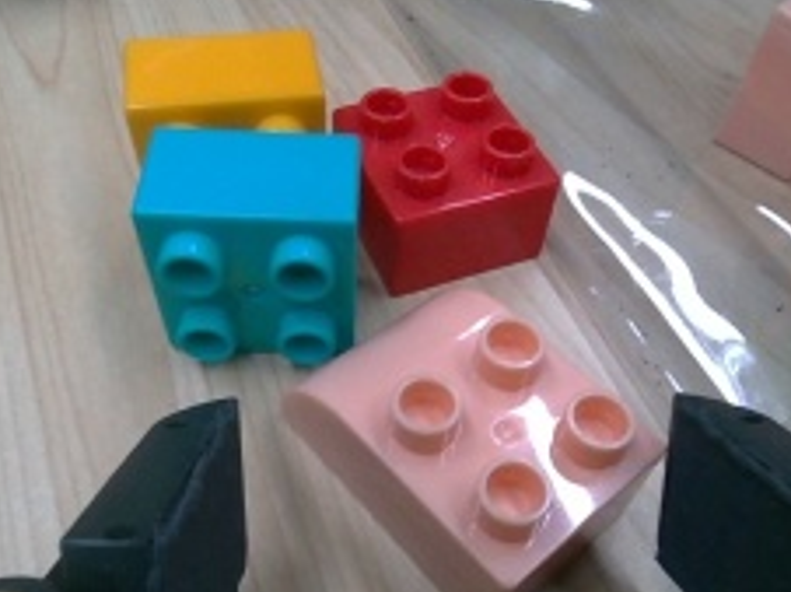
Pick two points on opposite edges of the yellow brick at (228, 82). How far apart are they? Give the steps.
Actual size ≈ 3.1 cm
Opposite edges: (123, 99), (320, 68)
Size in pixels = sqrt((320 - 123)^2 + (99 - 68)^2) = 199 px
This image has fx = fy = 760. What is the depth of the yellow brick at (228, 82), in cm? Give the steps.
Distance = focal length * actual size / size in pixels = 760 * 3.1 / 199 = 11.8 cm
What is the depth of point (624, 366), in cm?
13.3
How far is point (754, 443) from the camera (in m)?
0.08
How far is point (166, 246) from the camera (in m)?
0.11
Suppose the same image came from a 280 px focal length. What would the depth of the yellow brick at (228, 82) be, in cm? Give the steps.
Distance = focal length * actual size / size in pixels = 280 * 3.1 / 199 = 4.4 cm
